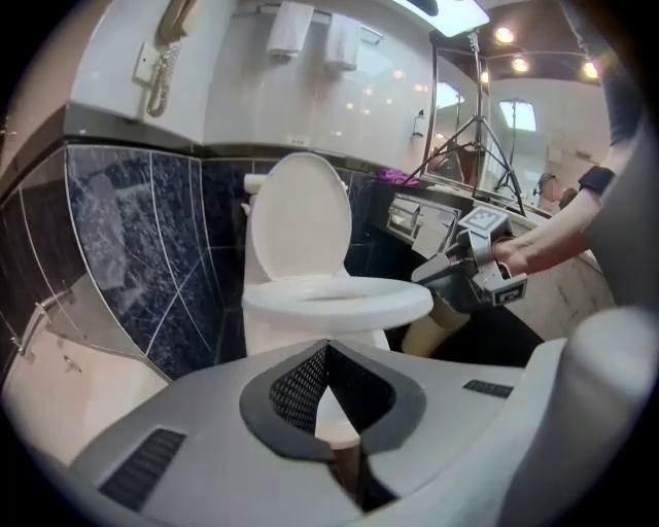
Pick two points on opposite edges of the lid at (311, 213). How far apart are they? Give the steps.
Actual span ≈ 34.1 cm
Edge pixels: (251, 218), (349, 211)
Span in the image = √((349 - 251)² + (218 - 211)²) = 98 px
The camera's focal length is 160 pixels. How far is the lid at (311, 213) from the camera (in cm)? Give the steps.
Depth = focal length · actual span / span in the image = 160 · 34.1 / 98 = 55.7 cm
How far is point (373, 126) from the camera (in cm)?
60.7
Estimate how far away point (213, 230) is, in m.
0.629
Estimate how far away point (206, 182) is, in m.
0.523
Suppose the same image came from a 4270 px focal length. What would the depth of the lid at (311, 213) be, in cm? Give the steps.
Depth = focal length · actual span / span in the image = 4270 · 34.1 / 98 = 1485.8 cm
